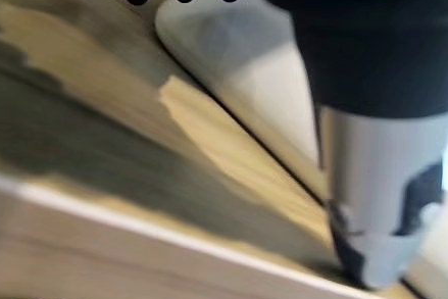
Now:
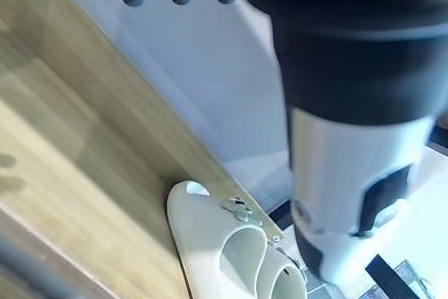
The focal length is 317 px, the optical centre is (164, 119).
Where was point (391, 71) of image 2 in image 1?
on the gripper
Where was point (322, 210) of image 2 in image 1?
on the gripper
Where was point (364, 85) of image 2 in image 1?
on the gripper
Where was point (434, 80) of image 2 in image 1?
on the gripper
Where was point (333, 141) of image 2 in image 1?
on the gripper
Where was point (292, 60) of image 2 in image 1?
on the gripper
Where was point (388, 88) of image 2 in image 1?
on the gripper
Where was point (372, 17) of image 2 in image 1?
on the gripper
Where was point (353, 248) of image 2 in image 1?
on the gripper
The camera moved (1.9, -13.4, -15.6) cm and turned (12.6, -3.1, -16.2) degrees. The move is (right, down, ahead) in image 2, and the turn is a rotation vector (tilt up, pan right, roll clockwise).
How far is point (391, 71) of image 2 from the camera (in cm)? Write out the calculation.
In image 1: it moves with the camera, so can't triangulate
Estimated depth: about 6.4 cm
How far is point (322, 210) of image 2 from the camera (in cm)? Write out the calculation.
In image 1: it moves with the camera, so can't triangulate
Estimated depth: about 10.3 cm
